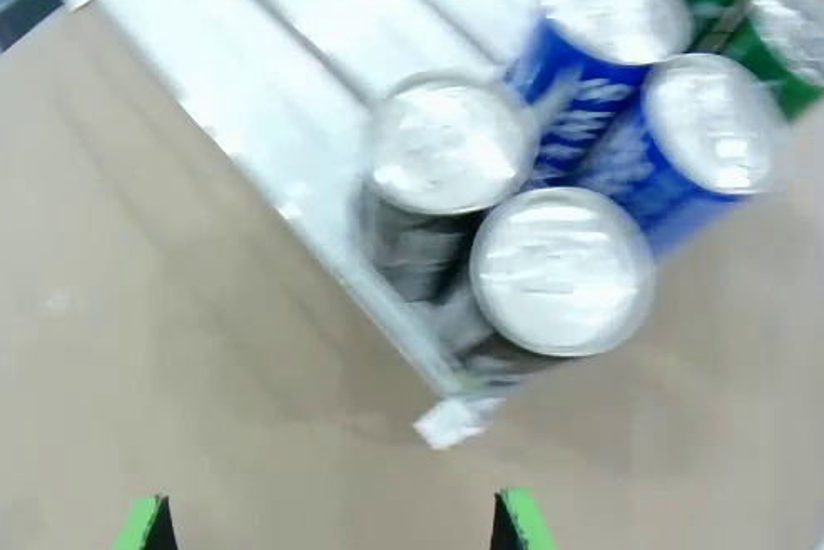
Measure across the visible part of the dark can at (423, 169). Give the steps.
True size ≈ 4.3 cm
Edges: (371, 130), (483, 214)
Apparent size = sqrt((483 - 371)^2 + (214 - 130)^2) = 140 px
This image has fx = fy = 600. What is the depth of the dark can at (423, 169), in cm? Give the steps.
Depth = focal length * true size / apparent size = 600 * 4.3 / 140 = 18.4 cm
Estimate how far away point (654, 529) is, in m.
0.27
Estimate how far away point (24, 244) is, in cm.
31.1
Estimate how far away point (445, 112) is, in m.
0.18
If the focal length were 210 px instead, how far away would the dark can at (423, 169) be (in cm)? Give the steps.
Depth = focal length * true size / apparent size = 210 * 4.3 / 140 = 6.5 cm
